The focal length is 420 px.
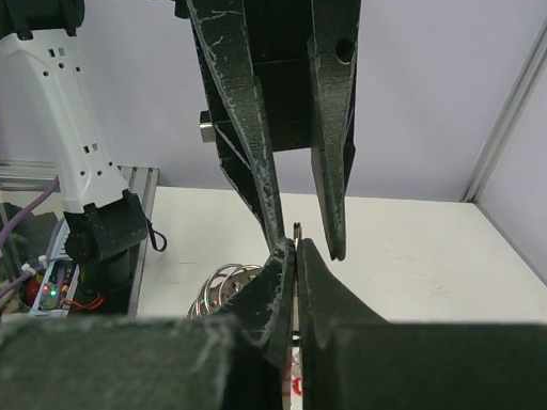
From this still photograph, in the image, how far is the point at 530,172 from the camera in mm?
810

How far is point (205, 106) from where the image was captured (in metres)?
0.78

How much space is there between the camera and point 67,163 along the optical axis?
0.47 meters

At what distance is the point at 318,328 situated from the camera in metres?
0.07

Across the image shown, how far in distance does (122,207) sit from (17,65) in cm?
18.1

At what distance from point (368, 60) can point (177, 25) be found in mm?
344

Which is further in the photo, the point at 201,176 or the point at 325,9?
the point at 201,176

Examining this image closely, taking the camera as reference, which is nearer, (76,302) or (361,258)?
(76,302)

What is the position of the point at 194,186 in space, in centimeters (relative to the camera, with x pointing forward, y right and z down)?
(88.3, -16.3, -3.9)

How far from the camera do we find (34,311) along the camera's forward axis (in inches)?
21.43

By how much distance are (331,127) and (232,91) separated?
0.04 meters

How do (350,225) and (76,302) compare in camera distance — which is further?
(350,225)

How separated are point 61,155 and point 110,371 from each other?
0.49 meters

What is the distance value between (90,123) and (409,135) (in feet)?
2.10

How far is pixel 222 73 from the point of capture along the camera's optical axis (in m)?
0.16

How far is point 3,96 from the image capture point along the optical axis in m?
0.72

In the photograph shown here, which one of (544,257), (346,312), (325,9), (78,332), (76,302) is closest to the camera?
(78,332)

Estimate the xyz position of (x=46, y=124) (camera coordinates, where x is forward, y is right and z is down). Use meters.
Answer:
(0.455, -0.241, -0.086)

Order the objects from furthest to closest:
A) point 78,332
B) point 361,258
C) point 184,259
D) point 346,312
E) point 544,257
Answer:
point 544,257
point 361,258
point 184,259
point 346,312
point 78,332

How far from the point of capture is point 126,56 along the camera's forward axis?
0.71 meters

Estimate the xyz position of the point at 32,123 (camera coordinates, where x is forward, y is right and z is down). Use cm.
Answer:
(75.9, -42.7, -14.5)

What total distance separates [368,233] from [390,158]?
0.703 ft

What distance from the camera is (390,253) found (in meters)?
0.74
